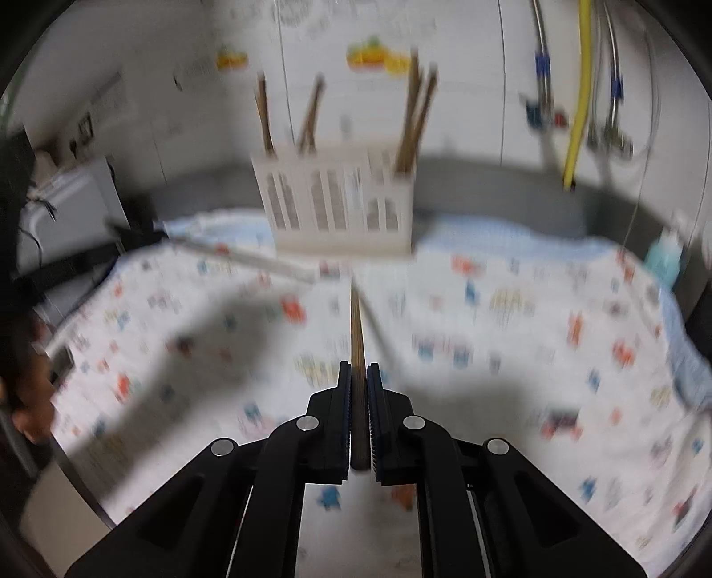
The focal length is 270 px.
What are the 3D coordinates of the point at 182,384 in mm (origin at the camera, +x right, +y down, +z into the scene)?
(-169, 80, 221)

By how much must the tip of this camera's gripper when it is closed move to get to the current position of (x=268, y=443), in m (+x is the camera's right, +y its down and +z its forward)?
(-0.027, 0.005, -0.059)

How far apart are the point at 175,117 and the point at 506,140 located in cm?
59.5

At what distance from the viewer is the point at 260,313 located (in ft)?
0.948

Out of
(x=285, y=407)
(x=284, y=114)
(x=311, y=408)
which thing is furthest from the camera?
(x=284, y=114)

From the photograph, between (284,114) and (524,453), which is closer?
(524,453)

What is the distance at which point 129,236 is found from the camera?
127mm

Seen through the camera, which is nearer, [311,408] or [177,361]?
[311,408]

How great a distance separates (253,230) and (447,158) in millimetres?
338

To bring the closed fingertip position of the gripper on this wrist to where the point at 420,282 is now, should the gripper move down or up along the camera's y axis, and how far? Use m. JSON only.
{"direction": "up", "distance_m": 0.059}

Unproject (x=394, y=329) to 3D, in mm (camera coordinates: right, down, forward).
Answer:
(37, 26, 256)

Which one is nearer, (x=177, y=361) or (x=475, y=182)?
(x=177, y=361)

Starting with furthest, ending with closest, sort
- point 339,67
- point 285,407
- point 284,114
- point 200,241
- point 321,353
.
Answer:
point 200,241, point 284,114, point 339,67, point 321,353, point 285,407

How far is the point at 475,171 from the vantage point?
34.5 centimetres

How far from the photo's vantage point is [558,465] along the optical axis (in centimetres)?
13.5

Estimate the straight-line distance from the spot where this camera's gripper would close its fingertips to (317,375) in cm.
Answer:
10.4

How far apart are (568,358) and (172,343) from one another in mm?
422

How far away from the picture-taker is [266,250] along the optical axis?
390 millimetres

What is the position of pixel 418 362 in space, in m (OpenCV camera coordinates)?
(0.054, 0.051, 0.226)

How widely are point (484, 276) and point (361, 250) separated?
0.157 m

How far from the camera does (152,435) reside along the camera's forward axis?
17.8 cm

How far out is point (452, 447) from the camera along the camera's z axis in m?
0.067

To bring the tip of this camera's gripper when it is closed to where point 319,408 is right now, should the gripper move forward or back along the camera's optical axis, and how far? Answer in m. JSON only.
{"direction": "back", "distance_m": 0.039}

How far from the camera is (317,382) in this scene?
0.220 metres

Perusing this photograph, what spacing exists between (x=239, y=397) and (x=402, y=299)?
187mm

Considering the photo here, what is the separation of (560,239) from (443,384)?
1.221ft

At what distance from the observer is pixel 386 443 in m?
0.075
